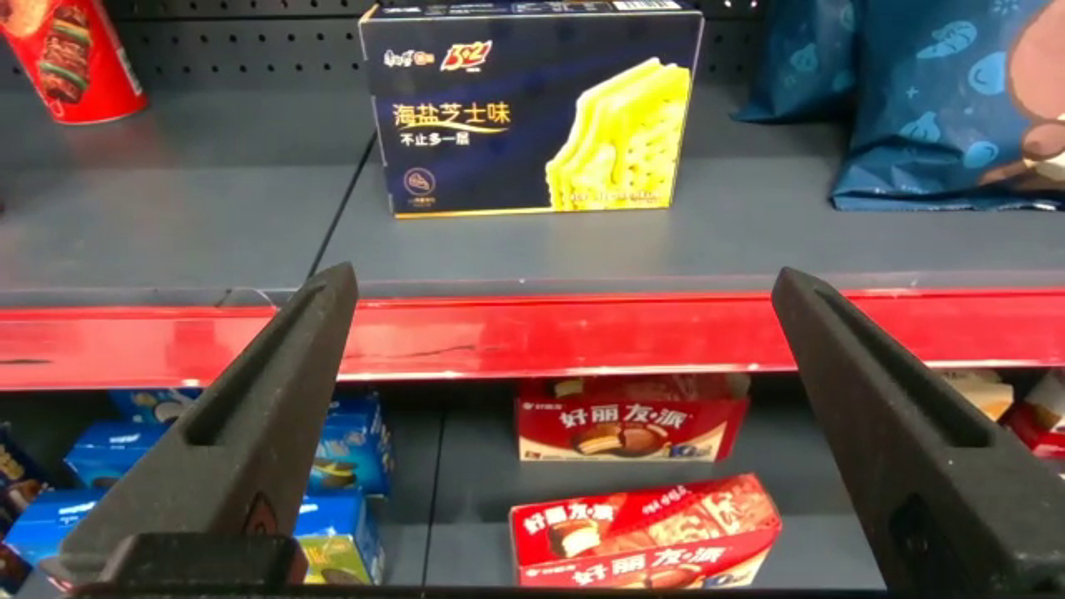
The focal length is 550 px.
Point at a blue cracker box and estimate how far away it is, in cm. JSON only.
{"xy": [530, 92], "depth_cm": 28.2}
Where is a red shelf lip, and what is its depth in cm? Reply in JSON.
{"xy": [611, 333], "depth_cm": 27.9}
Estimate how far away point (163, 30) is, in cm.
49.0
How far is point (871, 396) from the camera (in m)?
0.091
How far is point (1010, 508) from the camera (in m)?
0.068
